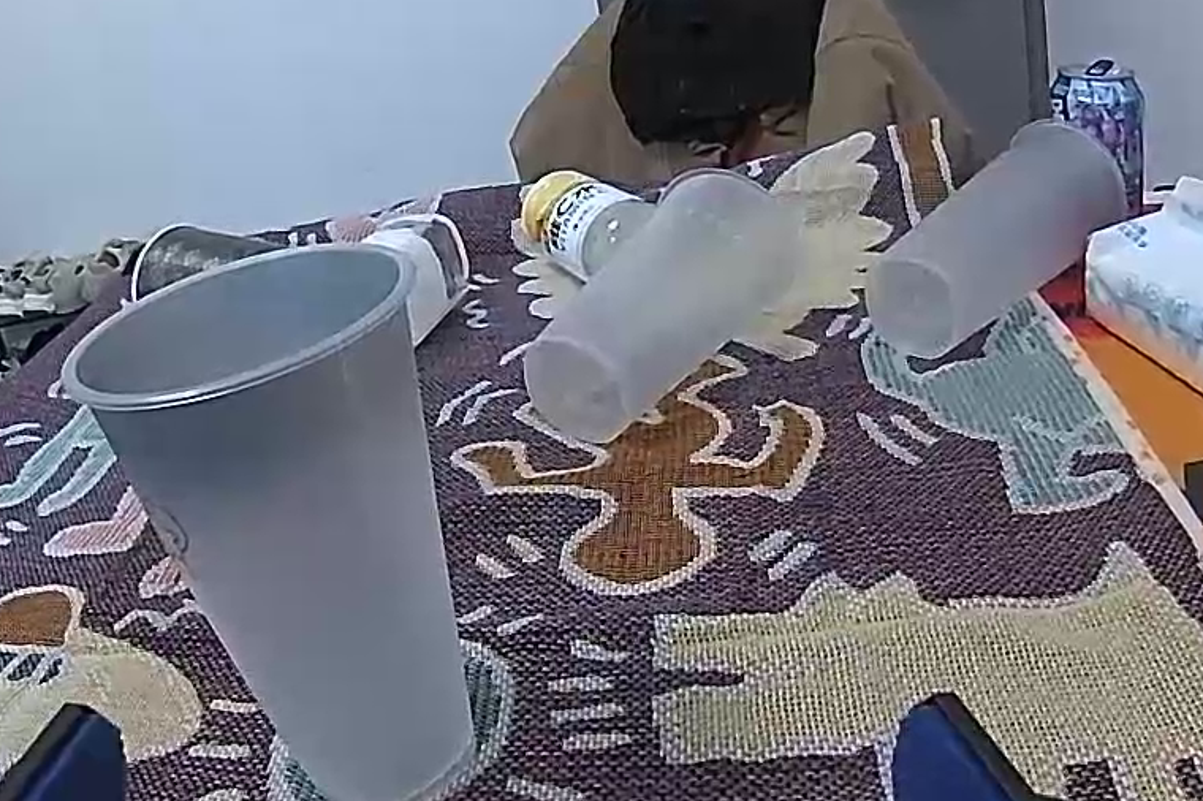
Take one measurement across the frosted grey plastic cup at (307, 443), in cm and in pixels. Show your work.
True span ≈ 14.3 cm
Edge pixels: (205, 275), (468, 709)
Apparent span = √((468 - 205)² + (709 - 275)²) = 507 px
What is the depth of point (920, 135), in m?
0.627
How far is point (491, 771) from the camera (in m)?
0.280
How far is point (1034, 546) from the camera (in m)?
0.311
